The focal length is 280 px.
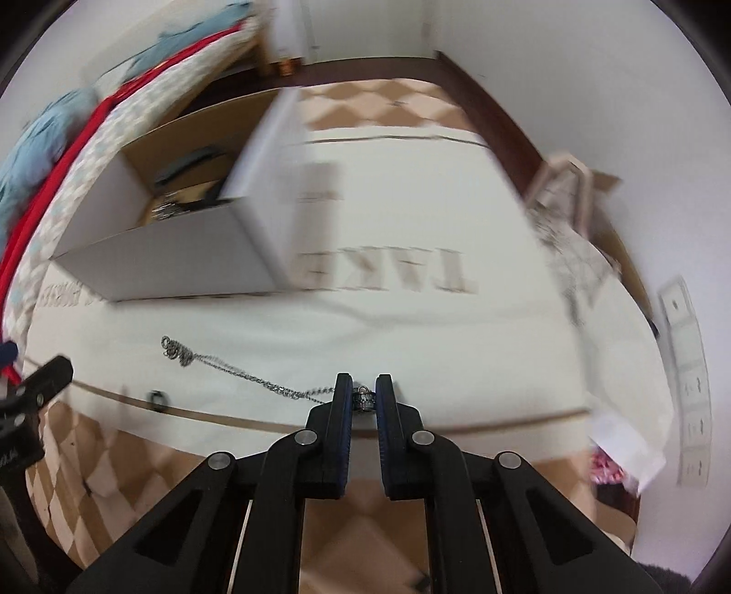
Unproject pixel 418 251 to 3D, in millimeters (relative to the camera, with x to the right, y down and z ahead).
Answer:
(32, -35, 159)

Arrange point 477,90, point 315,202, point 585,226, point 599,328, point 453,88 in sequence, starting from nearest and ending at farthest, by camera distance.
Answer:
point 315,202 < point 599,328 < point 585,226 < point 477,90 < point 453,88

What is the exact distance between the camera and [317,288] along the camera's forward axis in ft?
0.499

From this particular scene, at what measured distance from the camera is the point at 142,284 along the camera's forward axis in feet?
0.448

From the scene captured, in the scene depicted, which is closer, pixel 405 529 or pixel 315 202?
pixel 405 529

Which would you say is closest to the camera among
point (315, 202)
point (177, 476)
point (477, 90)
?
point (177, 476)

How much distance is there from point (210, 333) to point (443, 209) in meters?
0.163

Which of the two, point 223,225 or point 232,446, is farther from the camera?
point 232,446

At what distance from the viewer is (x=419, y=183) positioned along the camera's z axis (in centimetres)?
18.2

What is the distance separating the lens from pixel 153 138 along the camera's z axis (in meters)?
0.149

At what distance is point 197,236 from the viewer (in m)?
0.102

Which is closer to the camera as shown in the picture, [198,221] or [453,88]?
[198,221]

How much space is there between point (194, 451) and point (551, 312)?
217 millimetres

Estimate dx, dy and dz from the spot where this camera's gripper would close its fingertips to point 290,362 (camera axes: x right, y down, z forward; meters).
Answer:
(-0.038, -0.011, 0.008)

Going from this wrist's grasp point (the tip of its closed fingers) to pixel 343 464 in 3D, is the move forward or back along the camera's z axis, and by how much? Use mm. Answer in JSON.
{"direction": "back", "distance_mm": 61}

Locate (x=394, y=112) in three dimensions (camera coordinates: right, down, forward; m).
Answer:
(0.031, -0.197, 0.229)

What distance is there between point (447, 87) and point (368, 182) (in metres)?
1.526

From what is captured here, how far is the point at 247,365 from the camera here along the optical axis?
137 mm

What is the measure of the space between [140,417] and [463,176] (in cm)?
27.8

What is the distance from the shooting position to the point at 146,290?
5.67 inches

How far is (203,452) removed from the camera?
119 mm

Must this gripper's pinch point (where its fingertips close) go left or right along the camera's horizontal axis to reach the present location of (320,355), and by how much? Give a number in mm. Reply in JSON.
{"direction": "left", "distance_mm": 22}

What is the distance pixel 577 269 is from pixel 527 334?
1.427 feet

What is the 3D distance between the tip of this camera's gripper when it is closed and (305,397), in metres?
0.029

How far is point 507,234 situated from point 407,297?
84 mm

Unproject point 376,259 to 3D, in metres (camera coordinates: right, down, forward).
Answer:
(0.007, -0.029, 0.158)

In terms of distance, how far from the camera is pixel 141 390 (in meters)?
0.133
